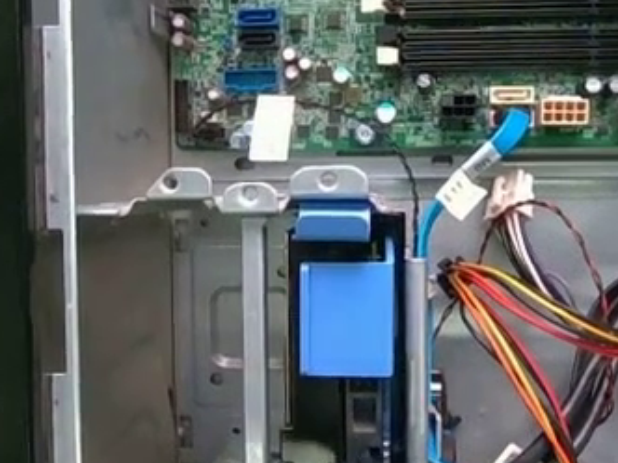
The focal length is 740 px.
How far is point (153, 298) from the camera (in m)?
0.299
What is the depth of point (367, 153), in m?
0.307
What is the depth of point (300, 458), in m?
0.174
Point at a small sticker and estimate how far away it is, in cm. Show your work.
Location: (276, 110)
Edges: (268, 161), (276, 96)
Apparent size = sqrt((276 - 268)**2 + (161 - 96)**2) = 65 px
Real size ~ 2.3 cm
Depth = focal length * real size / apparent size = 740 * 2.3 / 65 = 26.2 cm
